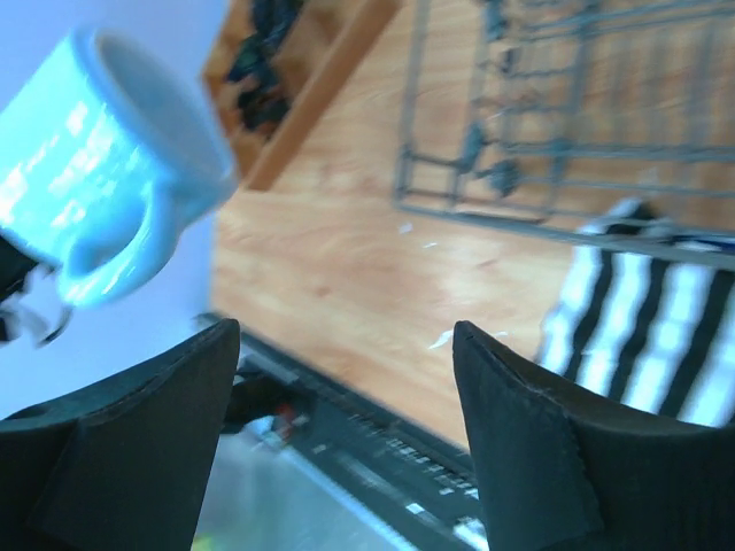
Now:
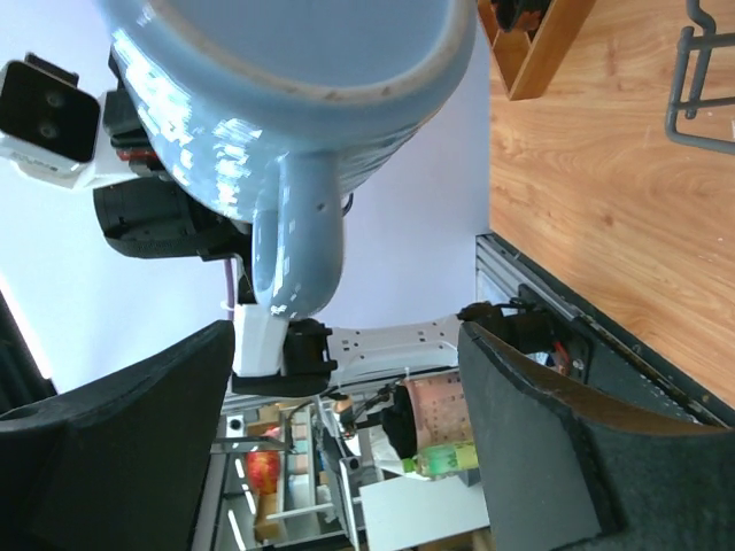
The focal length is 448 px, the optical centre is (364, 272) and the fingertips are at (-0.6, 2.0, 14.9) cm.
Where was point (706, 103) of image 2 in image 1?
[413, 192]
